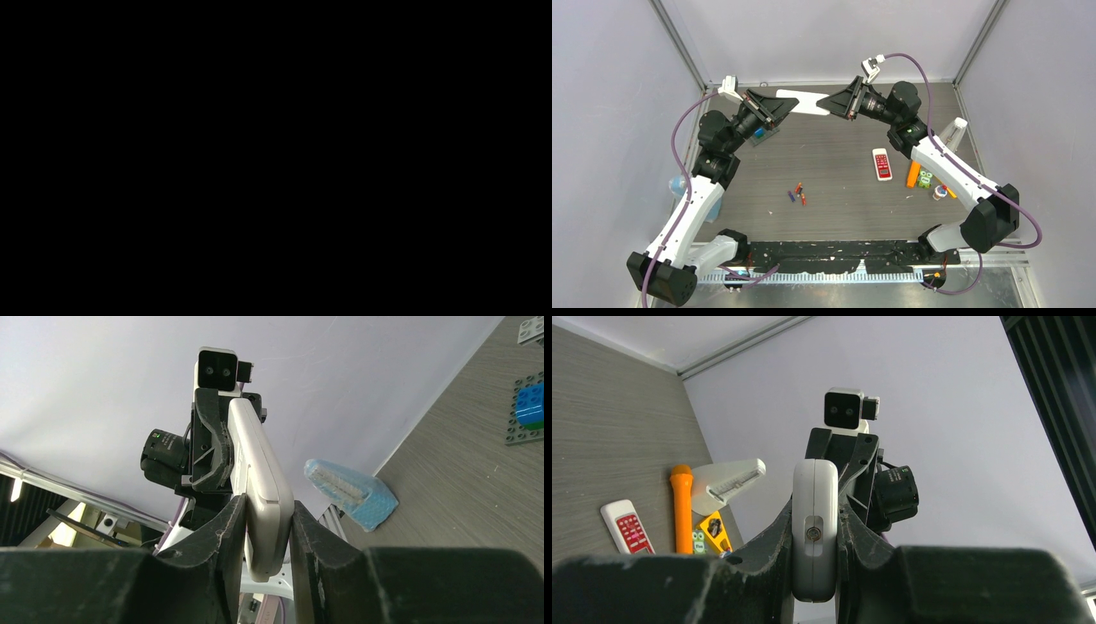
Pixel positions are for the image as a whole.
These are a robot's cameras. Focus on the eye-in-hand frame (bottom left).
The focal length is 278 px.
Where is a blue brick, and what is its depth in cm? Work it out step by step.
Location: (531, 404)
Endpoints: (529, 386), (529, 423)
Size in the image = 423 − 386 = 37 px
True size ≈ 5.7 cm
Distance = focal length × true size / size in the image = 278 × 5.7 / 37 = 42.8 cm
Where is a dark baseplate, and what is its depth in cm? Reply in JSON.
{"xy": [513, 436], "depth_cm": 44.7}
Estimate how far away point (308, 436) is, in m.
0.757
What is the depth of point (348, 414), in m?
0.735
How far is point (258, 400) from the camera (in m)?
0.280
